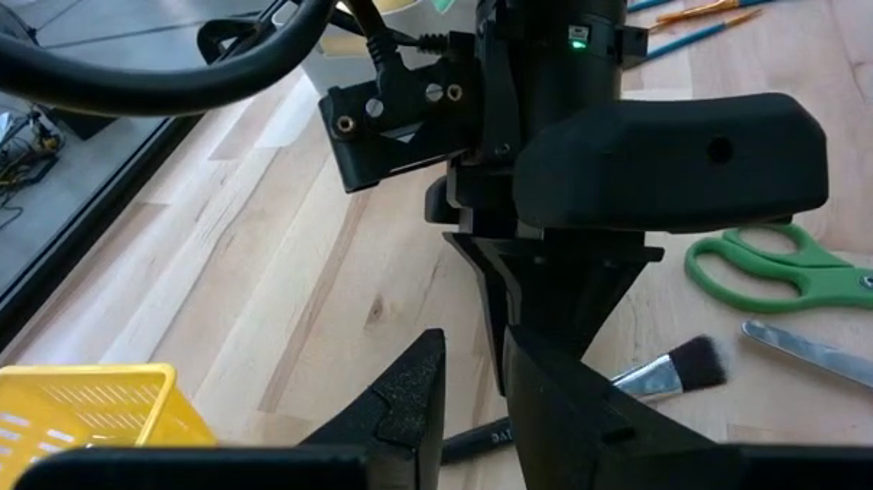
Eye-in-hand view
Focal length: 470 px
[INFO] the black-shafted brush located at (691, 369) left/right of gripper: Right
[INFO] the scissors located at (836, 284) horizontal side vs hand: Right
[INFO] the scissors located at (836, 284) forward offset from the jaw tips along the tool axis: 9.4 centimetres
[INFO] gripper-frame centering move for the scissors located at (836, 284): Right 16.9 centimetres, then down 2.3 centimetres
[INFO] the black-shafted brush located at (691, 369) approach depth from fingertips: 7.9 centimetres
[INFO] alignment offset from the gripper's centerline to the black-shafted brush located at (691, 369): Right 10.3 centimetres, then down 5.7 centimetres
